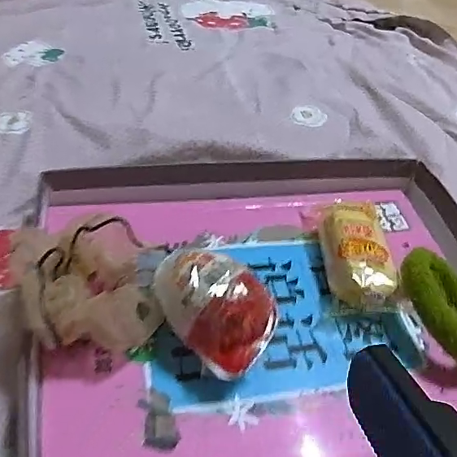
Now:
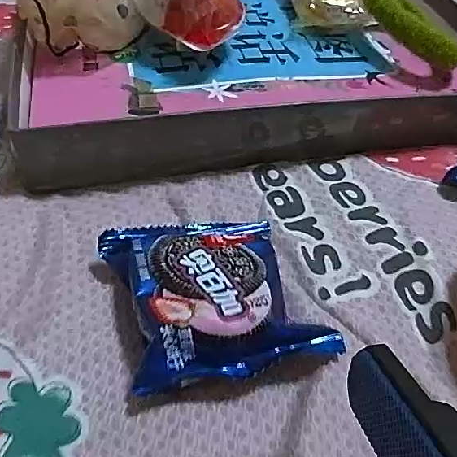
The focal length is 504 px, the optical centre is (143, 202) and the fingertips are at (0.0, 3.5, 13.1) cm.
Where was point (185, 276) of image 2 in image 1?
out of view
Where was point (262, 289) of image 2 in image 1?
out of view
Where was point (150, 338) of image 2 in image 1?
out of view
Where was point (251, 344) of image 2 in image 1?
out of view
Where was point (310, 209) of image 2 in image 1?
out of view
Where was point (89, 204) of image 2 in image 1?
out of view
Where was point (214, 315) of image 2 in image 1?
out of view
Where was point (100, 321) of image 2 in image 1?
out of view
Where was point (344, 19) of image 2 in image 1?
[380, 306]
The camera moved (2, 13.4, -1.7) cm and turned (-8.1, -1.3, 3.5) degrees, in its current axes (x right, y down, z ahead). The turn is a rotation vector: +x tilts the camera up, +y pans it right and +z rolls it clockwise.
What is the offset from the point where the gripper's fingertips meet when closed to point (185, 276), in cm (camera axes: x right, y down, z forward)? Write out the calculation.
In image 1: out of view, so can't triangulate
Estimated depth: about 17.0 cm
Right of the camera = (x - centre x) * depth / focal length = (185 - 143) * 17.0 / 504 = 1.4 cm
Down from the camera = (y - centre y) * depth / focal length = (276 - 202) * 17.0 / 504 = 2.5 cm
From the fingertips = (right, down, depth) - fingertips = (1.4, 2.5, 17.0) - (0.0, 3.5, 13.1) = (1.4, -1.0, 3.9) cm
Between the fingers? no
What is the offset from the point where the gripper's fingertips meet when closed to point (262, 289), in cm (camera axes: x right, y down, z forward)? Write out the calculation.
In image 1: out of view, so can't triangulate
Estimated depth: about 16.2 cm
Right of the camera = (x - centre x) * depth / focal length = (262 - 143) * 16.2 / 504 = 3.8 cm
Down from the camera = (y - centre y) * depth / focal length = (289 - 202) * 16.2 / 504 = 2.8 cm
From the fingertips = (right, down, depth) - fingertips = (3.8, 2.8, 16.2) - (0.0, 3.5, 13.1) = (3.8, -0.7, 3.1) cm
Between the fingers? no
